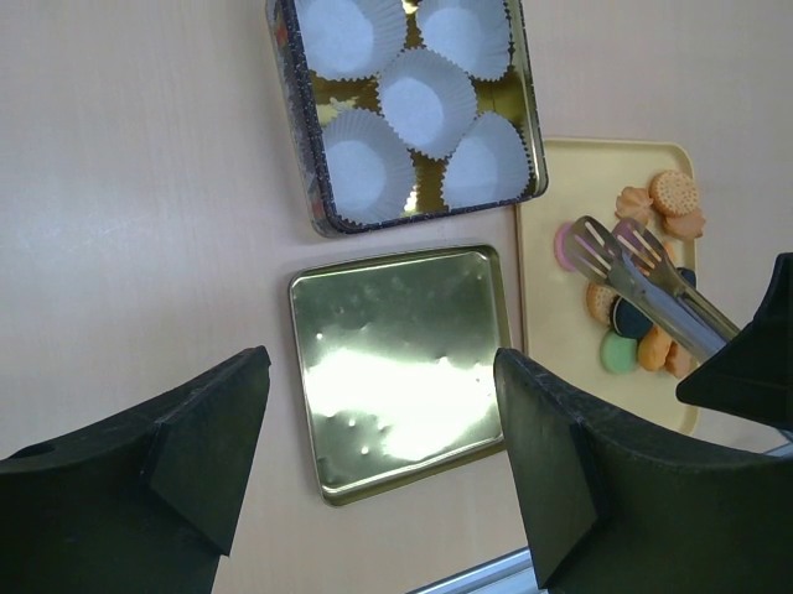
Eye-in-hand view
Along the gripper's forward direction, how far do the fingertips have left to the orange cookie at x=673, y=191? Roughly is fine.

299 mm

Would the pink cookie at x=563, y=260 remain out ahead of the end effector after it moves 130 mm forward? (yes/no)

yes

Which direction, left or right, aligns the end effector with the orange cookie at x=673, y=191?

right

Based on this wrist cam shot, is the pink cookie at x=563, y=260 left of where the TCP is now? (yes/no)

no

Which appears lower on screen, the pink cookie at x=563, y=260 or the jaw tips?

the jaw tips

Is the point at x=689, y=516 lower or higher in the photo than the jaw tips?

lower

